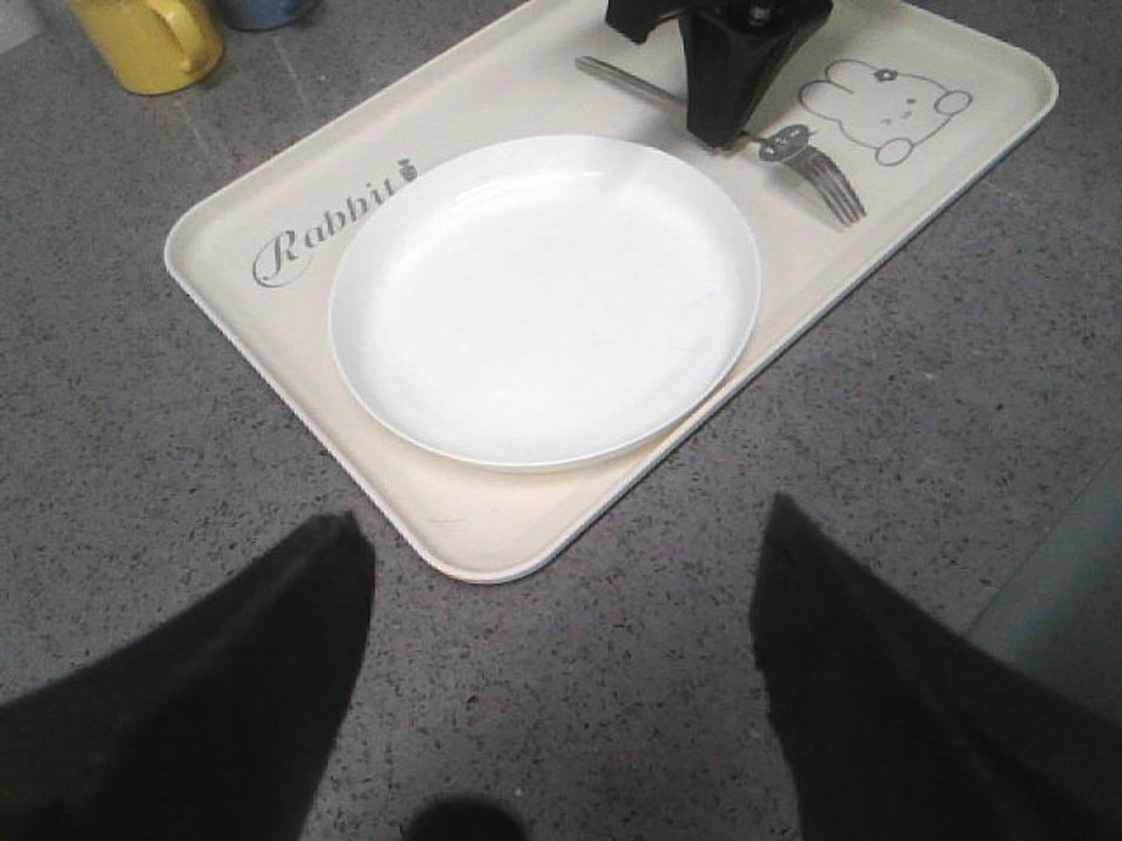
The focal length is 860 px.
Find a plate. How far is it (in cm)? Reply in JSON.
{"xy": [547, 298], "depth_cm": 37.9}
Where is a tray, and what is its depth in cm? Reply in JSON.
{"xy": [908, 97], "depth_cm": 43.1}
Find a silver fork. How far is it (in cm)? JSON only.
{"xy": [789, 148], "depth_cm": 41.8}
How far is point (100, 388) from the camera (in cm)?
38.7
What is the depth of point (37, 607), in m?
0.328
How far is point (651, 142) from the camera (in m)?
0.436
